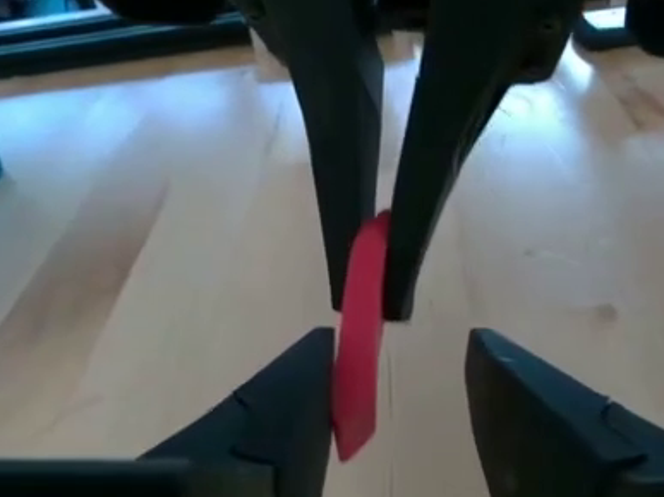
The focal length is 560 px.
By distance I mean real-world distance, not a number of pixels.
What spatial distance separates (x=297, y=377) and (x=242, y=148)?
0.252 meters

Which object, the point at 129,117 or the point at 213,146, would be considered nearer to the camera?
the point at 213,146

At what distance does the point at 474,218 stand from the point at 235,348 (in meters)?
0.111

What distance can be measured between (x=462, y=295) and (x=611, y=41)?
23.3cm

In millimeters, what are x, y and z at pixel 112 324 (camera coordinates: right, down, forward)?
(-85, 30, 219)

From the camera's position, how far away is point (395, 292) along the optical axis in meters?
0.123

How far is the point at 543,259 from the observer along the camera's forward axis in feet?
0.675

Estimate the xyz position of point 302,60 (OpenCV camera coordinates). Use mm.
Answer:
(-6, -40, 121)

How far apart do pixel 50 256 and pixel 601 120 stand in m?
0.276

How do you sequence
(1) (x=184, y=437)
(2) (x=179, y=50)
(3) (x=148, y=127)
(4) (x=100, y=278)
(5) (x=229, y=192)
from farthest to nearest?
1. (2) (x=179, y=50)
2. (3) (x=148, y=127)
3. (5) (x=229, y=192)
4. (4) (x=100, y=278)
5. (1) (x=184, y=437)

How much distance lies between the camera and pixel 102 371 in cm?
20.1

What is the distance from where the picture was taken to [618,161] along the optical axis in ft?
0.805

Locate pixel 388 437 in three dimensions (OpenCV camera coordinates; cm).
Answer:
(1.7, 5.5, 15.9)

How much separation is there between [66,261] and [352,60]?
7.65 inches

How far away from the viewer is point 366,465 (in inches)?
6.06

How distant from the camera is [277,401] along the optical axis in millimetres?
72

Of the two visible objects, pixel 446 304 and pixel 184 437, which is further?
pixel 446 304

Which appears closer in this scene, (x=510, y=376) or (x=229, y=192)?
(x=510, y=376)

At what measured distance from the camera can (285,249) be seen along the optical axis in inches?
9.34

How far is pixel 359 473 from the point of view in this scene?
0.152 m

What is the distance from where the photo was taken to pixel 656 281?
0.614ft

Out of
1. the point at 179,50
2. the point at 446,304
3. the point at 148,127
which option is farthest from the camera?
the point at 179,50

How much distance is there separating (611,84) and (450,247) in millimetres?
163
